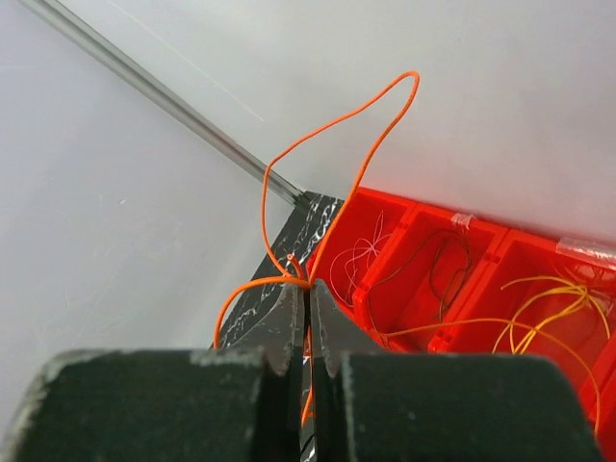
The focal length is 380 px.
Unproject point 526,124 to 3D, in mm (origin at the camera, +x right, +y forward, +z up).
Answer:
(139, 242, 72)

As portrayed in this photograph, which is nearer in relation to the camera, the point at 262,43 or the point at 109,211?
the point at 262,43

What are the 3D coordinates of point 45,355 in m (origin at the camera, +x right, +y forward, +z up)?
(-0.471, 0.660, -0.214)

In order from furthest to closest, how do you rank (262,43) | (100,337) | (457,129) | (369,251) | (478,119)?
(100,337) > (369,251) > (262,43) > (457,129) > (478,119)

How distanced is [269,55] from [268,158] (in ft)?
1.20

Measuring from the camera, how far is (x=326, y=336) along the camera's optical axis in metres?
0.09

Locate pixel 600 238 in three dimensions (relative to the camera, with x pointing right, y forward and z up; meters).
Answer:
(0.241, 0.312, -0.003)

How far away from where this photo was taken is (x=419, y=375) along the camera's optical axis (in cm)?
3.3

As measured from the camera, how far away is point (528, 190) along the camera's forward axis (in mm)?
311

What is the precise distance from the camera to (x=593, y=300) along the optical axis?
0.35 metres

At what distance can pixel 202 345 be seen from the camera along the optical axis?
0.80m

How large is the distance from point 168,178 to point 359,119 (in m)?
0.46

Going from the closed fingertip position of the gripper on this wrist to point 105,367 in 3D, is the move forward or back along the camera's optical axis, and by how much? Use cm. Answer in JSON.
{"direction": "back", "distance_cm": 11.6}

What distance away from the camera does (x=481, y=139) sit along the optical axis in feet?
0.93

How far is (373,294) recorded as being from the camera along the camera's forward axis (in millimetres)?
452

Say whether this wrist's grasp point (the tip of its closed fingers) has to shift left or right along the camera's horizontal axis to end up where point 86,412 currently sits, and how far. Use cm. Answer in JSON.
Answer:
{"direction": "left", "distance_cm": 1.7}

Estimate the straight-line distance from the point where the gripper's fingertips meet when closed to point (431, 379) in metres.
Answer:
0.12

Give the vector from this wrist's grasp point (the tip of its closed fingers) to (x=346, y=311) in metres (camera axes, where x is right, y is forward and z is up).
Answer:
(0.047, 0.352, -0.082)

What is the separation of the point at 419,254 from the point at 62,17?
2.001 feet

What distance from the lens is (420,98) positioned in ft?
0.92

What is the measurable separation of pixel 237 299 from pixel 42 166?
40.7cm

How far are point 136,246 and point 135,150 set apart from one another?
17.6 centimetres

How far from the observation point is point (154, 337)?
0.76m

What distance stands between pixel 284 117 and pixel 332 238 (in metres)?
0.18

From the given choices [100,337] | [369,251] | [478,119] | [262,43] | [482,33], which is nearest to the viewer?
[482,33]

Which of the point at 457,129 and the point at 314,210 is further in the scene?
the point at 314,210

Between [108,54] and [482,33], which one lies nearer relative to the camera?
[482,33]
